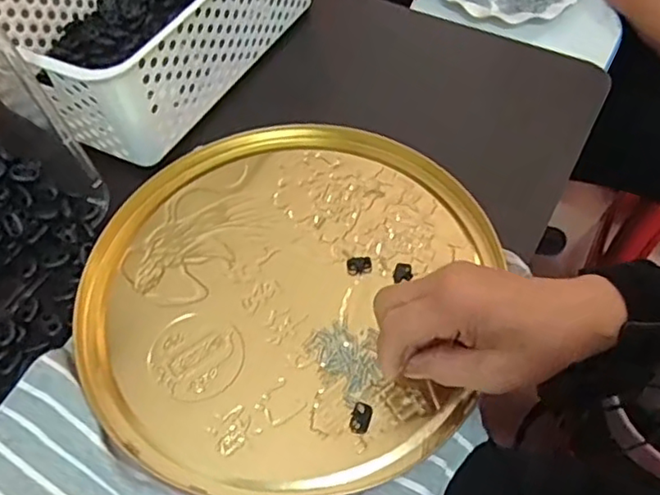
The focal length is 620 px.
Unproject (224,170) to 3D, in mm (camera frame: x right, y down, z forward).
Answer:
(-86, -63, 516)

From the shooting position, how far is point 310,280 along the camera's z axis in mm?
454

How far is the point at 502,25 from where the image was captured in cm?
77.6

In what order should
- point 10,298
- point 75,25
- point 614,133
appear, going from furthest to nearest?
1. point 614,133
2. point 75,25
3. point 10,298

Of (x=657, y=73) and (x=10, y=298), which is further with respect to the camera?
(x=657, y=73)

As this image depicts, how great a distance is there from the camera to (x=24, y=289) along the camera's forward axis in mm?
461

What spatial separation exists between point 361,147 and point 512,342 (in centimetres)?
24.7

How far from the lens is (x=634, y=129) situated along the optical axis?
845 mm

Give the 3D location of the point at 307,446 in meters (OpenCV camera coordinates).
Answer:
(-0.014, 0.123, 0.387)

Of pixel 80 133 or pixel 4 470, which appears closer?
pixel 4 470

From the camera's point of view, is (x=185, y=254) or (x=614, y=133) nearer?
(x=185, y=254)

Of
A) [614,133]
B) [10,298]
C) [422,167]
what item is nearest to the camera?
[10,298]

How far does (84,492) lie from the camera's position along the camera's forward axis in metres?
0.384

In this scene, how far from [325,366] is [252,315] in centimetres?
6.5

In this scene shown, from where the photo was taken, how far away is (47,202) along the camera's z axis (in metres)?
0.484

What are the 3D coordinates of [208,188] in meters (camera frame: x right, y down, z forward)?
(-0.097, -0.047, 0.506)

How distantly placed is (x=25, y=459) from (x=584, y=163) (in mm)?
856

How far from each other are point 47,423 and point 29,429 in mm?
13

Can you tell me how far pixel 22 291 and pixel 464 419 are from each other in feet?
1.061

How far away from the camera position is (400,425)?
1.281 ft

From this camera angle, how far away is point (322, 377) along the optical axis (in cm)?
41.2

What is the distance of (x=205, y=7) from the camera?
496 mm

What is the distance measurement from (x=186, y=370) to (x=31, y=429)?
0.101 m
